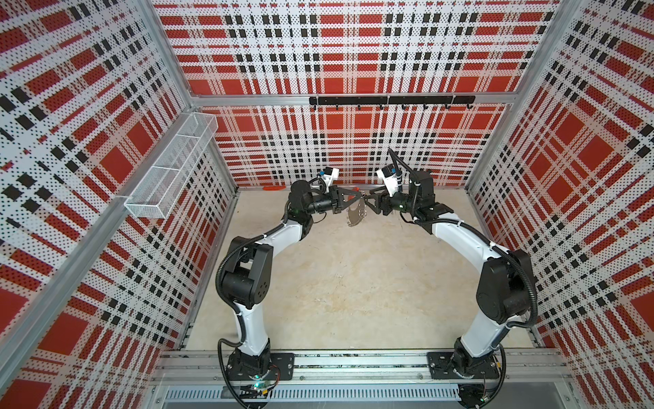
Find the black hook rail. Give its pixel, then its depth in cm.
(448, 100), 90.5 cm
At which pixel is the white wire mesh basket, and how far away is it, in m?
(155, 197), 0.698 m
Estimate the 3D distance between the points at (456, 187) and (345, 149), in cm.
60.3
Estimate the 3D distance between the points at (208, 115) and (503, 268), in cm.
101.4
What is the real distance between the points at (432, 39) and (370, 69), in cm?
20.9
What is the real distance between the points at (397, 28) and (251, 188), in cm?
93.5
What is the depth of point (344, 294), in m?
0.896
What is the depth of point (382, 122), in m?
1.034
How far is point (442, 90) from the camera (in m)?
0.923
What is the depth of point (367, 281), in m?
0.934
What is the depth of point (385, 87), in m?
0.911
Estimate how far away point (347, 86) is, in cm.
90.2
